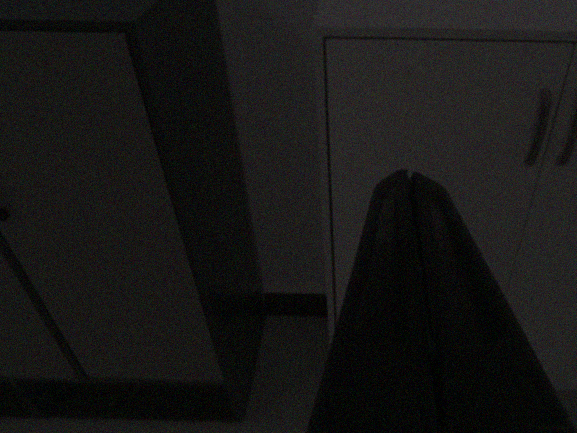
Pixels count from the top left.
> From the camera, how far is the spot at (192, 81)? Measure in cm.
65.1 centimetres
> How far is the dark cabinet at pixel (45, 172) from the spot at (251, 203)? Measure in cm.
39.2 centimetres
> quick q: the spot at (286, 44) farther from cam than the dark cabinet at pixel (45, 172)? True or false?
True
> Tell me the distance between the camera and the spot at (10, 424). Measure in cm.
102.2 centimetres
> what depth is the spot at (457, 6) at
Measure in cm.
49.0 centimetres
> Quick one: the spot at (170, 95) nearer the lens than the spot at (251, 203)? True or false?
True
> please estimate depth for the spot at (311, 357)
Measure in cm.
105.5 centimetres
